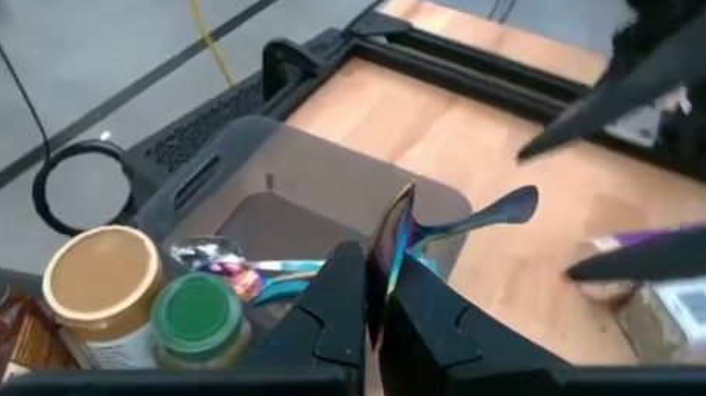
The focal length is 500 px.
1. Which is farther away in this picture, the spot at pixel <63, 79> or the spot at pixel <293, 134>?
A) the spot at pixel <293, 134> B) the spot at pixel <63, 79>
B
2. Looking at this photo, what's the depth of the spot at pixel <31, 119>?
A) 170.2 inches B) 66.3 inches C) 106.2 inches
B
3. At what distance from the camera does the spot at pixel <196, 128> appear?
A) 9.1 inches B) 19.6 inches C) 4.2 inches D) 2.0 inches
B
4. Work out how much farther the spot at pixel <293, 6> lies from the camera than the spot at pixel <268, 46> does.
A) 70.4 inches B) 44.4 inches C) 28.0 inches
A
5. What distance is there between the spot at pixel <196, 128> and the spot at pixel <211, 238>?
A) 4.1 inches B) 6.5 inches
B
